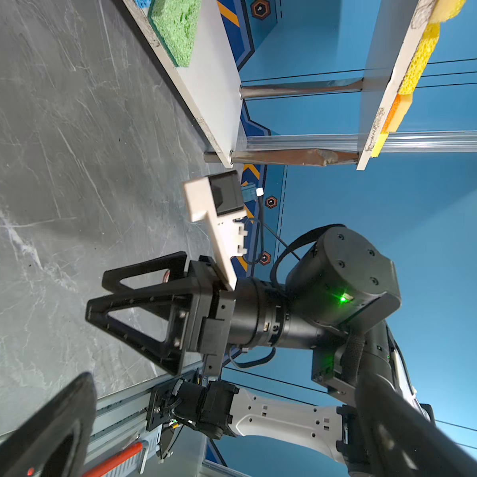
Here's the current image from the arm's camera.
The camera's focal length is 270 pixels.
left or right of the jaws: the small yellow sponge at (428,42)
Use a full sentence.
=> To grasp the small yellow sponge at (428,42), the jaws have to slide right.
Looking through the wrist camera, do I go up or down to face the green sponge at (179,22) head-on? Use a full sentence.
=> Per the wrist feed, pointing the jaws at the green sponge at (179,22) needs a move up.
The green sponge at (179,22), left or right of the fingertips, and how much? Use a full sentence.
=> The lateral offset of the green sponge at (179,22) from the gripper fingertips is 5.3 cm to the left.
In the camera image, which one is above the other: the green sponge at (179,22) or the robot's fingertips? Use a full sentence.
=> The green sponge at (179,22) appears above the robot's fingertips in the camera image.
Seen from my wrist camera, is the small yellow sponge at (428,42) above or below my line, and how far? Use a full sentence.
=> The gripper's vertical error to the small yellow sponge at (428,42), expressed in its own frame, is 12.8 cm up.
